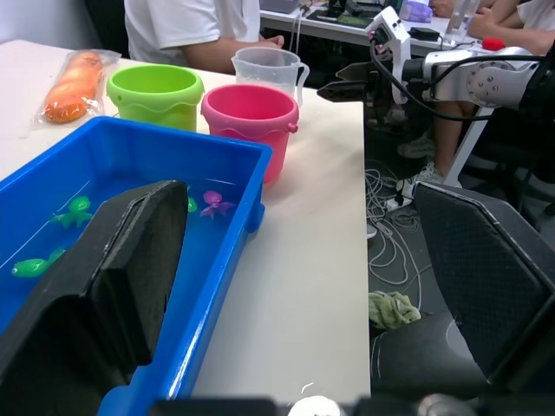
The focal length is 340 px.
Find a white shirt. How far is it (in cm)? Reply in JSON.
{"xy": [160, 26], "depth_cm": 87.1}
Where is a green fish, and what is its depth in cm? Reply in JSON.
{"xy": [78, 214], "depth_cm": 33.3}
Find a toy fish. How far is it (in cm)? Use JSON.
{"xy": [33, 268], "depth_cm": 27.7}
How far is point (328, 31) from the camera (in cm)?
116.7
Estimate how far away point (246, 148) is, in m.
0.34
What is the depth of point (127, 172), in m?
0.39
